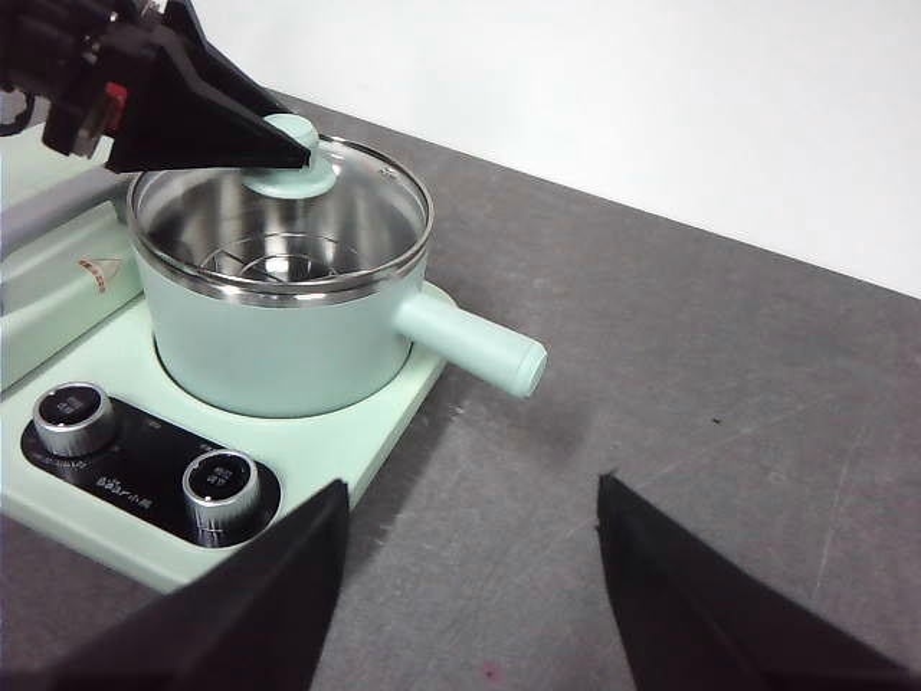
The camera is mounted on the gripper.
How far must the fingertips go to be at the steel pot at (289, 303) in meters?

Distance from the claw tips to the steel pot is estimated at 0.205m.

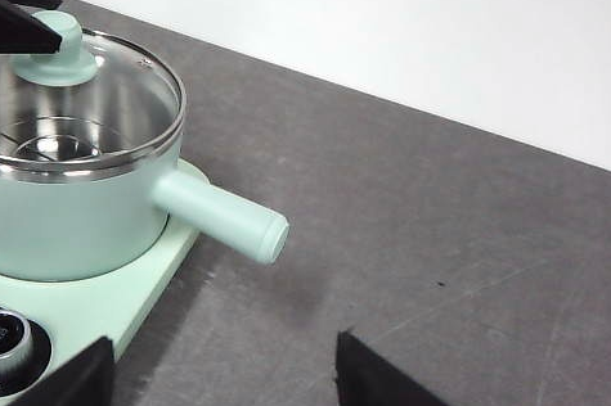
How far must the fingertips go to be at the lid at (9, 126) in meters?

Distance from the claw tips to the lid at (9, 126) is estimated at 0.326m.

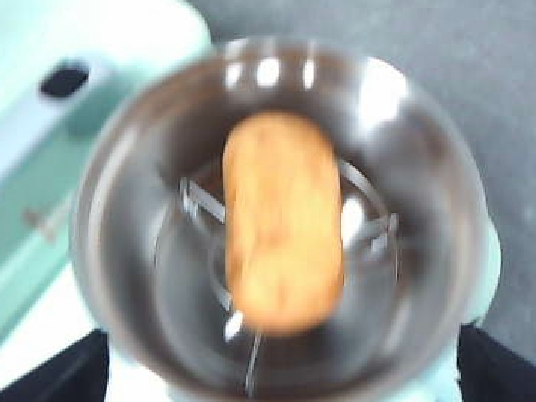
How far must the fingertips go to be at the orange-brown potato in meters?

Distance from the claw tips to the orange-brown potato is estimated at 0.143m.

